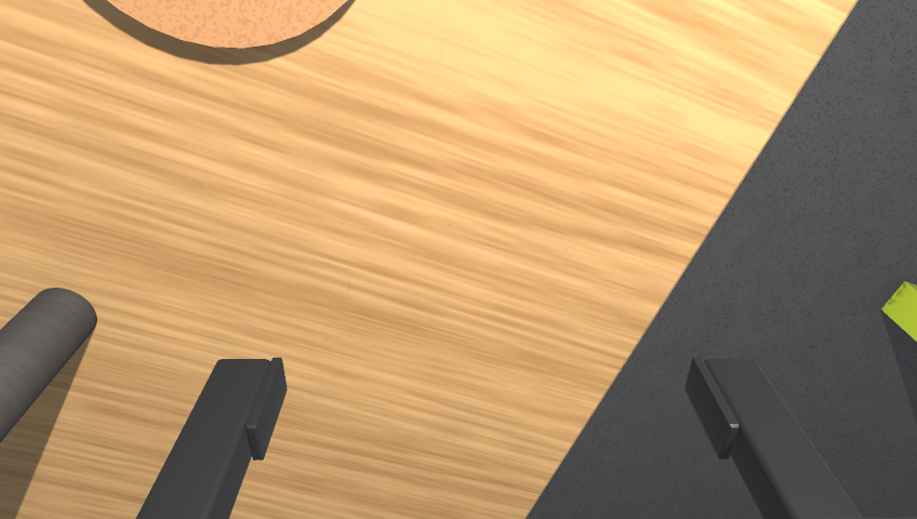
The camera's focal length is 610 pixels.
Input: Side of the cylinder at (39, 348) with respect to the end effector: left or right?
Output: left
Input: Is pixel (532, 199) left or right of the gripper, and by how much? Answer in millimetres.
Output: right 20 millimetres
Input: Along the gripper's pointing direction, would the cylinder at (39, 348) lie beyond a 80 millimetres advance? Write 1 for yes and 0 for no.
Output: 0
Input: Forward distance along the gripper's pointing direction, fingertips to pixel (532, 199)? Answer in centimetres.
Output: 8.9 centimetres
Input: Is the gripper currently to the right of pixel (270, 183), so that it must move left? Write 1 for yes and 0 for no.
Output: 1
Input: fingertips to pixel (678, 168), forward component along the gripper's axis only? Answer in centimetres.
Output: 9.0 centimetres
